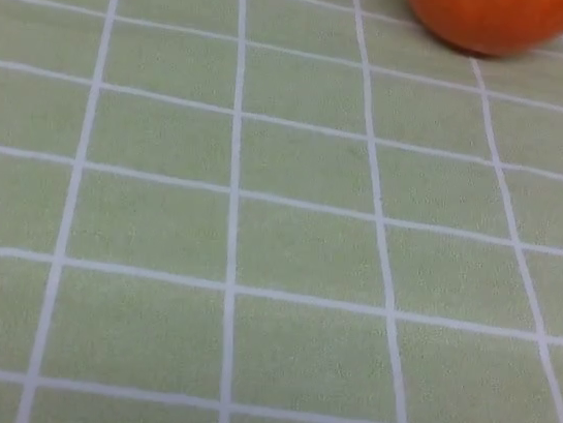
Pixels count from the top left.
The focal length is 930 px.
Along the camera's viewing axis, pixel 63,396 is 21.8 centimeters out.
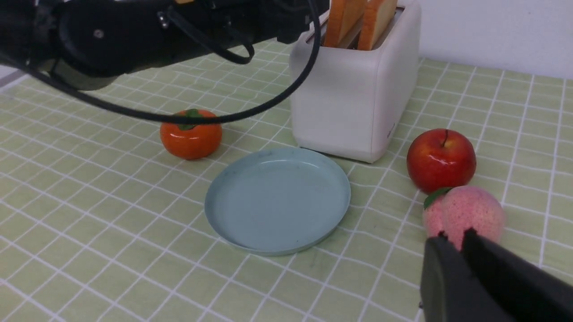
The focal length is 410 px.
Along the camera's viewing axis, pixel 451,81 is 71.1 centimeters out.
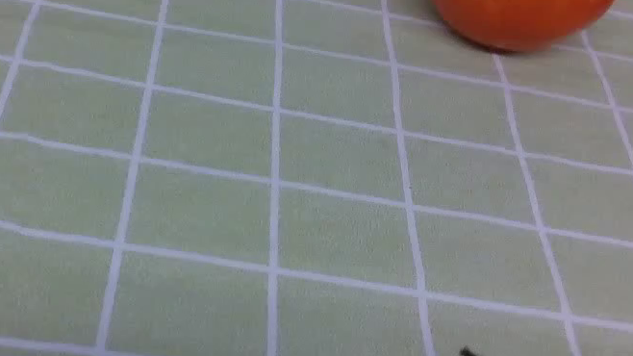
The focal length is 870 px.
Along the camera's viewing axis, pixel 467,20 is 36.7 centimeters out.
